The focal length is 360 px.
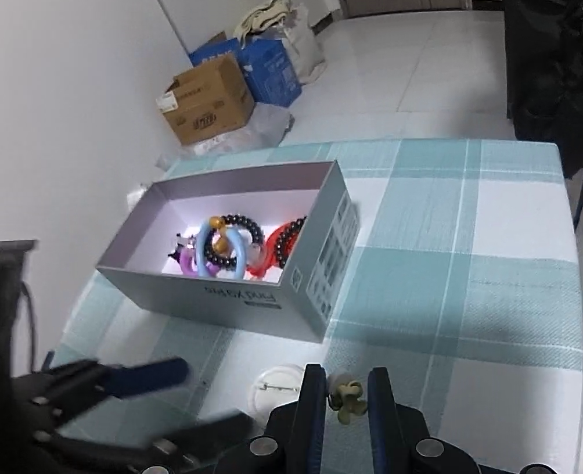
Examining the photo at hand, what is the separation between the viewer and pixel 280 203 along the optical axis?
0.27 metres

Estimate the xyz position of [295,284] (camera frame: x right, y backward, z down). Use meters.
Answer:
(0.002, -0.179, 0.024)

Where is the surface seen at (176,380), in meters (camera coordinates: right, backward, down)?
(-0.076, -0.207, 0.088)

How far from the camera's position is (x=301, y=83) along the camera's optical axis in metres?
1.50

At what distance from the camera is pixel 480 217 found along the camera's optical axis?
0.726 feet

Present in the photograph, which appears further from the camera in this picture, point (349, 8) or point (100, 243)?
point (349, 8)

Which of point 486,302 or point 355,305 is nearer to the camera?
point 486,302

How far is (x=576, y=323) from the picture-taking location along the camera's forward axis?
14.5 cm

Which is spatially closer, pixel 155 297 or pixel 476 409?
pixel 476 409

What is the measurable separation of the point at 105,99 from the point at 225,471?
1226mm

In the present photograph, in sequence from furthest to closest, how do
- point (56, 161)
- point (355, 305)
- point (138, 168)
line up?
point (138, 168) → point (56, 161) → point (355, 305)

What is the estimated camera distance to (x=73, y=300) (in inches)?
38.15

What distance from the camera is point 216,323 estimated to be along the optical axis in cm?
24.6

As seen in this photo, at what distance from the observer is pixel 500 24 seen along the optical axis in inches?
58.71

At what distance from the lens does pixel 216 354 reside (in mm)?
233

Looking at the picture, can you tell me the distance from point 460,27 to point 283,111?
119.1 centimetres

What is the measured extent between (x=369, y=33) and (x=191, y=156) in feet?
4.42

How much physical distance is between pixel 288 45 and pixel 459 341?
146.1 cm

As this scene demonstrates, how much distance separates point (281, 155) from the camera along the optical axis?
1.220 ft

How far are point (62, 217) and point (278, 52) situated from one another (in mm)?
973

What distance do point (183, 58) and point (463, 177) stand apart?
131.7 centimetres

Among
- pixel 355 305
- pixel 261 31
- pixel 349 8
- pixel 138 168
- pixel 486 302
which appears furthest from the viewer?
pixel 349 8

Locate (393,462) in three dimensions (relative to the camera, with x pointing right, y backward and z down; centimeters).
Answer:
(2.1, -6.5, 5.0)
